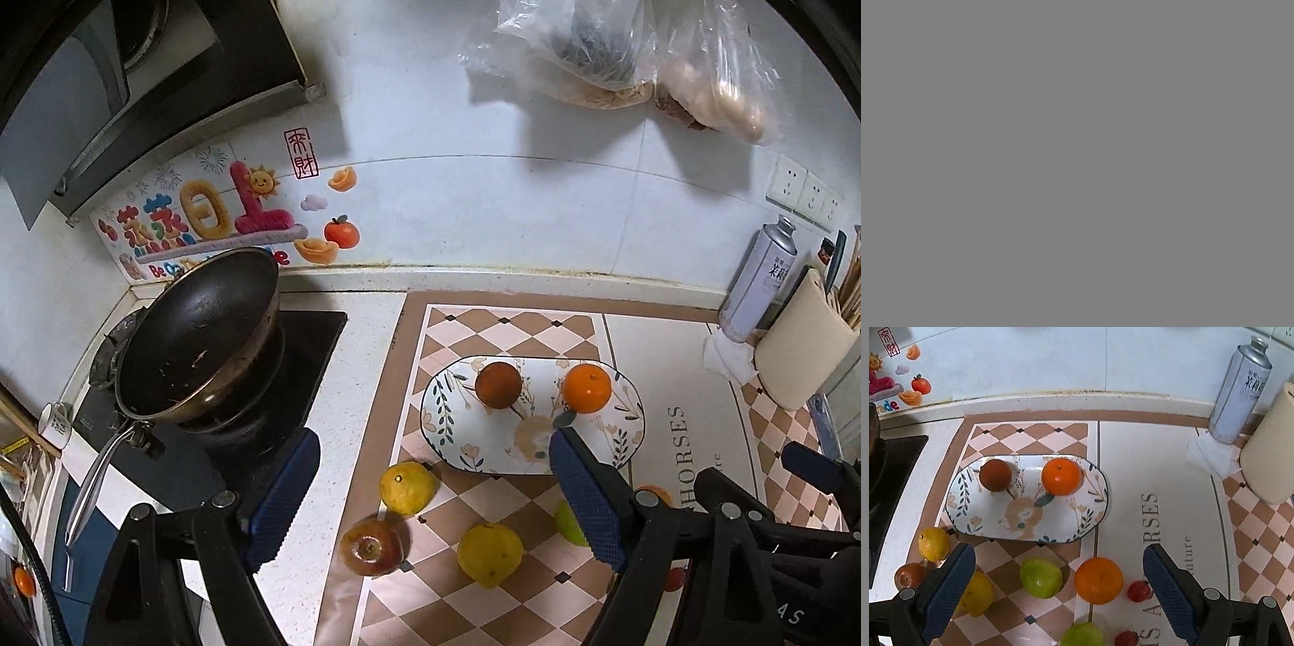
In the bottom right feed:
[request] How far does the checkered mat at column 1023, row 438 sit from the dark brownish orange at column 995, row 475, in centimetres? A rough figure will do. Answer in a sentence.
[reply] It's about 14 centimeters.
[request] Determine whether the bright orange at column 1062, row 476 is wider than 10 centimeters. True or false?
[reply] False.
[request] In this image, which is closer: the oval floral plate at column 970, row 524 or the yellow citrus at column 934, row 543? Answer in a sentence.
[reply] It's the yellow citrus.
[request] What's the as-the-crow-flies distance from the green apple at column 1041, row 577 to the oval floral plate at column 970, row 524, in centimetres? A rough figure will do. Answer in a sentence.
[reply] I'd say 16 centimeters.
